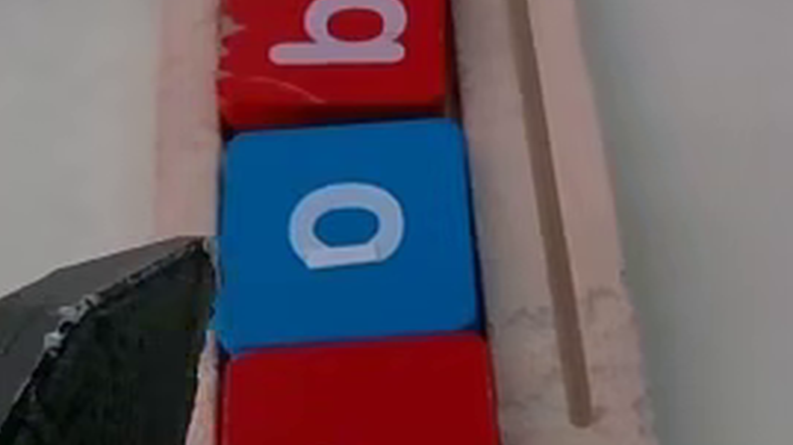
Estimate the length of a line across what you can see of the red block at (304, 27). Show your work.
Actual span ≈ 3.2 cm
Edge pixels: (222, 27), (446, 27)
Span in pixels = 446 − 222 = 224 px
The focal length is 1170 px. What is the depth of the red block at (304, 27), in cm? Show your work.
Depth = focal length × actual span / span in pixels = 1170 × 3.2 / 224 = 16.7 cm
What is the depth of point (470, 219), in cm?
15.1
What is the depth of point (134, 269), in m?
0.089
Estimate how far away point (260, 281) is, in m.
0.146
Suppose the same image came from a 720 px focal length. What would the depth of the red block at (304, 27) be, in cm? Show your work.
Depth = focal length × actual span / span in pixels = 720 × 3.2 / 224 = 10.3 cm
